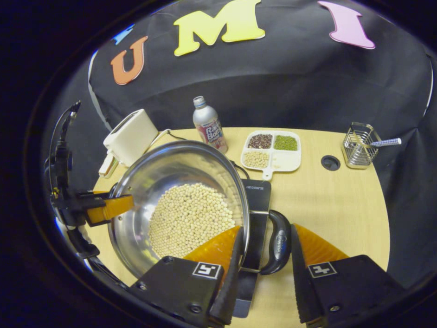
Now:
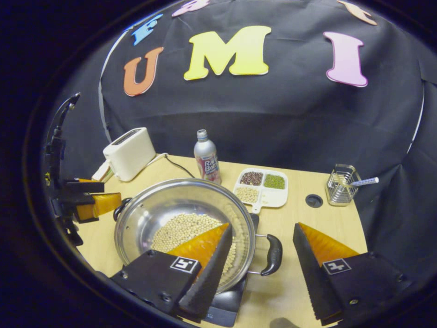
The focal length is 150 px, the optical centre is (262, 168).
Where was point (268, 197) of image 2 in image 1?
[280, 160]
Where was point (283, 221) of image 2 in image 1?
[298, 187]
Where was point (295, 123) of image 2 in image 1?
[302, 82]
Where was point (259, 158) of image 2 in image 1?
[266, 119]
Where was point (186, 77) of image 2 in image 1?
[176, 53]
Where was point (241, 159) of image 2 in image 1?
[247, 122]
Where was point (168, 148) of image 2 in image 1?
[170, 124]
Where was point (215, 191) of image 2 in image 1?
[213, 157]
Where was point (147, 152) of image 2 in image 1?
[148, 132]
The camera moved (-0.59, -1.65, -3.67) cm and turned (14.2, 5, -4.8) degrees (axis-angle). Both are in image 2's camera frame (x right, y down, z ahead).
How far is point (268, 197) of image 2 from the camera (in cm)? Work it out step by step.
Same point in image 1: (280, 160)
Lens distortion: small
Corrected for the turn = (280, 160) rotated by (-14.2, -5, 4.8) degrees = (266, 198)
Shift in x = 266 - 268 = -2 px, too small to triangulate
Estimated depth ~ 40.5 cm
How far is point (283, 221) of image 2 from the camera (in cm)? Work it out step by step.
Same point in image 1: (298, 187)
Lens distortion: too large to triangulate
Estimated depth ~ 34.4 cm
